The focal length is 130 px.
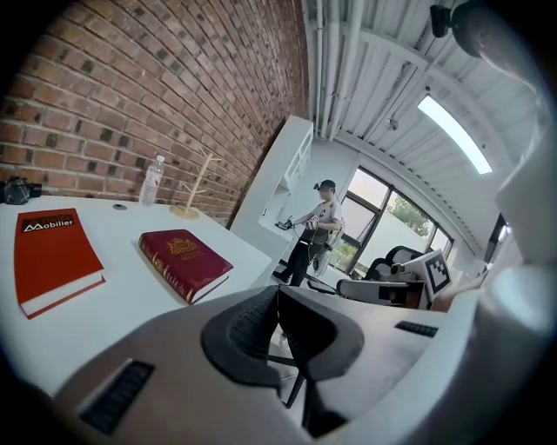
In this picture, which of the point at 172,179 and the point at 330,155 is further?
the point at 330,155

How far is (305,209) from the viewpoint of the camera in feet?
7.544

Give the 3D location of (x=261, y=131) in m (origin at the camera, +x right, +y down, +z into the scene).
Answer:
(-0.132, -0.804, 1.012)

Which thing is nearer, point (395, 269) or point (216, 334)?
point (216, 334)

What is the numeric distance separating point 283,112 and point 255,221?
1147 mm

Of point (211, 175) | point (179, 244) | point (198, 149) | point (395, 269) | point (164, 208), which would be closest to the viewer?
point (395, 269)

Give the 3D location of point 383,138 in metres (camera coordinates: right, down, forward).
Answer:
(1.806, -1.438, 1.634)

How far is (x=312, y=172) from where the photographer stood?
2.266 m

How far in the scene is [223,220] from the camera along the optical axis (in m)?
1.221

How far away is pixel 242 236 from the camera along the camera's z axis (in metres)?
1.266

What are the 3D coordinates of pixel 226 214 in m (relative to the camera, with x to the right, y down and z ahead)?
(-0.484, -0.087, 1.229)

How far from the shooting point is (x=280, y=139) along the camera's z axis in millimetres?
1158

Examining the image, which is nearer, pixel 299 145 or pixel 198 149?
pixel 198 149

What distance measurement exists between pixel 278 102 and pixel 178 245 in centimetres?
134.4

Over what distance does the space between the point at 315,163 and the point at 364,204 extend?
127.5cm

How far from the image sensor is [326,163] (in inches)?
87.29

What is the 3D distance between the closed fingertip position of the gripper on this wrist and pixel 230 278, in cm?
31.5

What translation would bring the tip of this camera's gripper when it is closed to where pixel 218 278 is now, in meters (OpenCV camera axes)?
(-0.146, 0.079, 0.176)

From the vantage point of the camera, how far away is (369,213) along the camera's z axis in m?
2.357

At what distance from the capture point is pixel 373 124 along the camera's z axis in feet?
4.831

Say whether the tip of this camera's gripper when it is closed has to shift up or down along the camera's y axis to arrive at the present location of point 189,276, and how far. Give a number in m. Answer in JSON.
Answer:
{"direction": "down", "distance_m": 0.058}

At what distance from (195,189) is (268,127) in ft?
3.024

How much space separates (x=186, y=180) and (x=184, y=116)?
0.342 m

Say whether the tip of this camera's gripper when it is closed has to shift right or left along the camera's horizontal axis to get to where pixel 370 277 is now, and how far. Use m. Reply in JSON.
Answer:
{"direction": "right", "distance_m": 0.691}

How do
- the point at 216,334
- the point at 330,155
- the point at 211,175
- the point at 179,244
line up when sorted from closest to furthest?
the point at 216,334 → the point at 179,244 → the point at 211,175 → the point at 330,155

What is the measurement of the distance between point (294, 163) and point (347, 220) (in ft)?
5.950

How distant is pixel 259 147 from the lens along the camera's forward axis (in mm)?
1131
